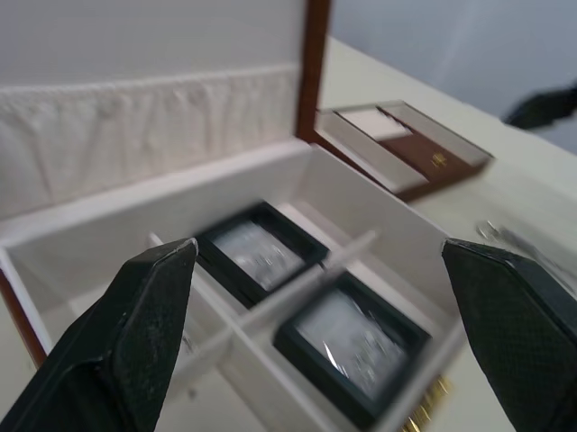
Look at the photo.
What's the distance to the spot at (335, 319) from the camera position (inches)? 8.6 in.
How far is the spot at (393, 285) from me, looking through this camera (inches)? The depth is 10.2 in.
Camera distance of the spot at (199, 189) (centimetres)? It's 22.0 cm away.
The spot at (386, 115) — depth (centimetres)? Around 47.4 cm.
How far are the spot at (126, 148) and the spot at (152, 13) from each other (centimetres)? roughly 7.3 cm
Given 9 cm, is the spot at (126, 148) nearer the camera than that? No.
